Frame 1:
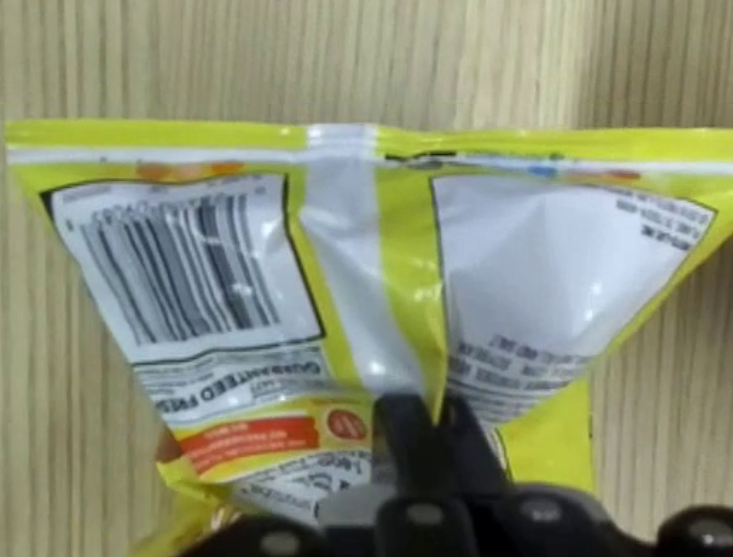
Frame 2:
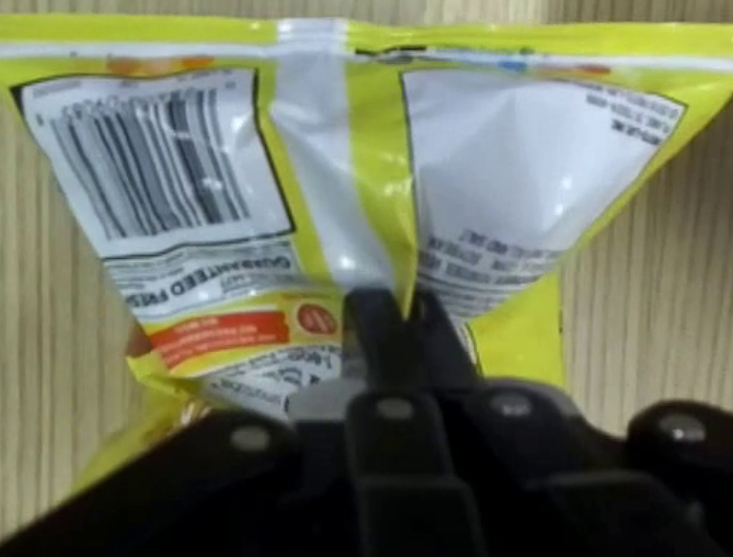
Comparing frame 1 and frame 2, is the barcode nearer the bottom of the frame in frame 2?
No.

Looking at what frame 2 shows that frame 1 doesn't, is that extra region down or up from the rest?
Down.

